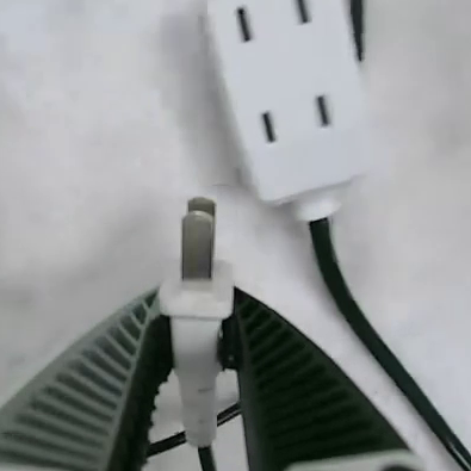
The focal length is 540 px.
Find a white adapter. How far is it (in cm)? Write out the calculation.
Pixel: (279, 29)
Endpoints: (224, 99), (360, 78)
Span in the image = √((360 − 224)² + (99 − 78)²) = 138 px
Real span ≈ 3.2 cm
Distance = focal length × real span ÷ span in the image = 540 × 3.2 ÷ 138 = 12.5 cm
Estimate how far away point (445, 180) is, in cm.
14.7
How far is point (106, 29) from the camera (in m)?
0.14
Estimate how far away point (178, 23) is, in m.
0.14
